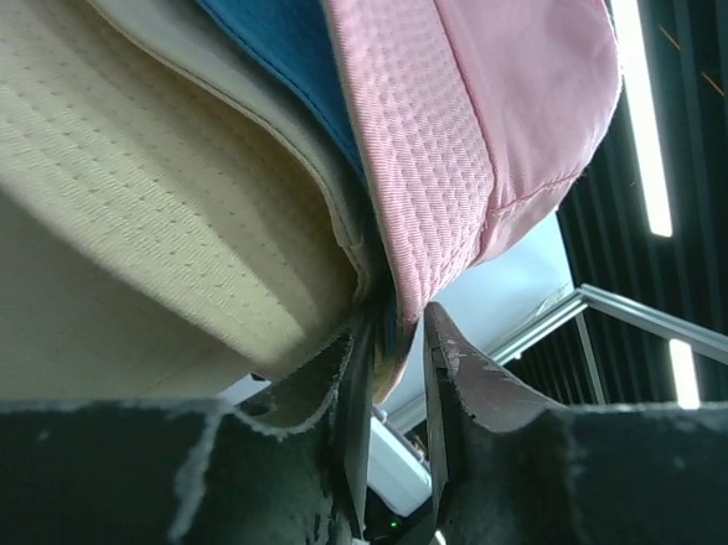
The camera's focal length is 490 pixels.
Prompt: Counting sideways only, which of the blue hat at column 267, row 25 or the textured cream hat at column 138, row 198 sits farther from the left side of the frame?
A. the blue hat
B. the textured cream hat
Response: A

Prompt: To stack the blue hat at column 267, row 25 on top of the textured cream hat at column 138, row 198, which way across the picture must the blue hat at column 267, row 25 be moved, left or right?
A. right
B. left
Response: B

